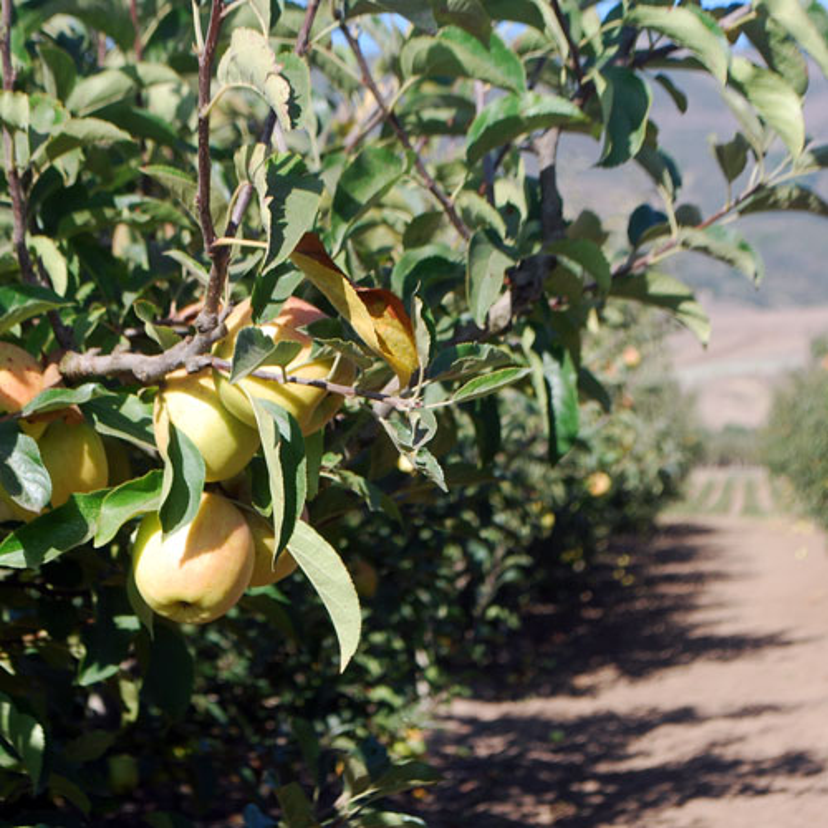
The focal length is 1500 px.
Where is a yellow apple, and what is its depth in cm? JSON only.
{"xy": [298, 366], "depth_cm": 84.6}
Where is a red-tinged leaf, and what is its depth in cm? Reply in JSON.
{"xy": [361, 308], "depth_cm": 82.8}
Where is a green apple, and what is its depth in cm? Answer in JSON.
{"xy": [194, 562], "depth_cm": 83.5}
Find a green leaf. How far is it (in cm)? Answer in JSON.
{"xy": [282, 466], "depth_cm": 82.2}
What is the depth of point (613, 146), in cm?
95.3
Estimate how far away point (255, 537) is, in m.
0.887
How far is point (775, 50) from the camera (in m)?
1.016
